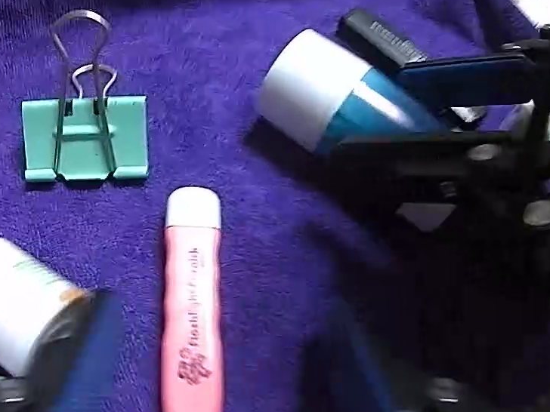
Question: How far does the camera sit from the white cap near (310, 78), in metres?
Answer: Estimated at 0.144 m.

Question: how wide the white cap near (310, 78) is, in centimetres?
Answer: It's about 2.6 cm across.

